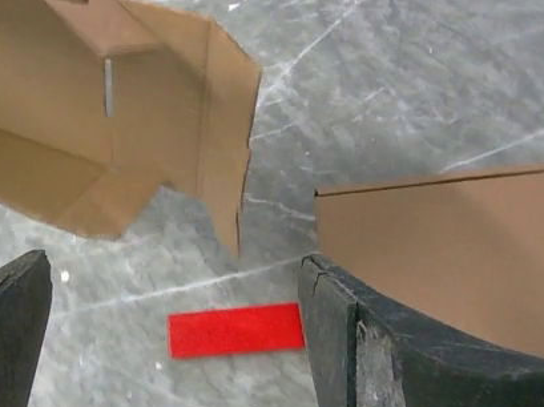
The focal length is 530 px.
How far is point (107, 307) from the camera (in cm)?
37.2
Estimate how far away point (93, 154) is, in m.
0.284
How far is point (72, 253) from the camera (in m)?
0.394
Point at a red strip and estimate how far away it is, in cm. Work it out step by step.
Position in the image: (248, 329)
Edges: (233, 309), (237, 353)
Apparent size = √((237 - 233)² + (353 - 309)²) = 44 px
True size ≈ 2.7 cm
Depth = focal length · true size / apparent size = 530 · 2.7 / 44 = 32.5 cm
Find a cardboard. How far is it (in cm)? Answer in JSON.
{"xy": [59, 101], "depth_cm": 27.7}
